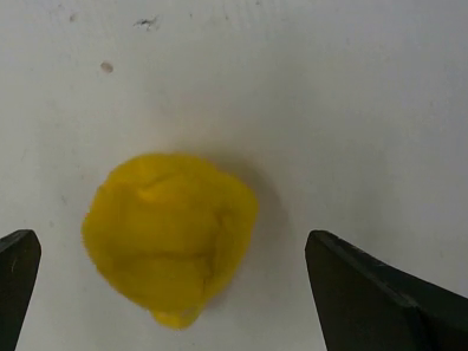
- 3 centimeters wide hole, the pear pass or not
True or false?
- False.
- the depth at the pear, in centimetres?
- About 15.6 centimeters.
